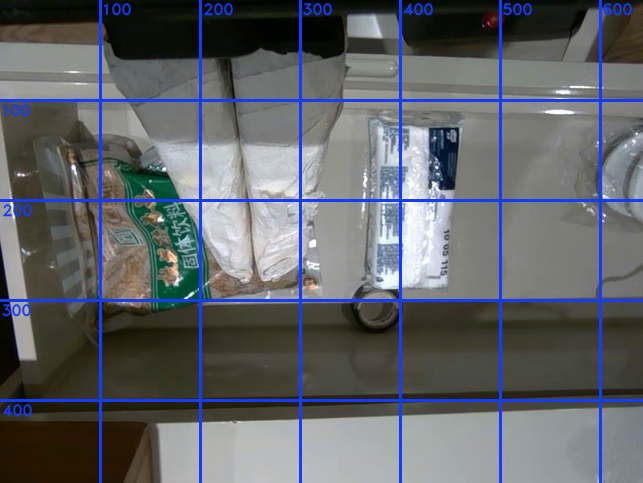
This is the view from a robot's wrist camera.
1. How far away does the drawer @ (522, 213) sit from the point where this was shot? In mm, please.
544 millimeters.
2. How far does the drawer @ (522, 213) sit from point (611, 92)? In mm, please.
197 millimeters.
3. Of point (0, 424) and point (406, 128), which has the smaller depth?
Point (0, 424).
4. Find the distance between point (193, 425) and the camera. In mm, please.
333 millimeters.
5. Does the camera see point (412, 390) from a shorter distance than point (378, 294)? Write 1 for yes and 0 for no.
1
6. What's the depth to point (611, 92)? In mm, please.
369 millimeters.
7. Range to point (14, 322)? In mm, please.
357 millimeters.
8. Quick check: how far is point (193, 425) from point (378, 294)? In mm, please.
273 millimeters.
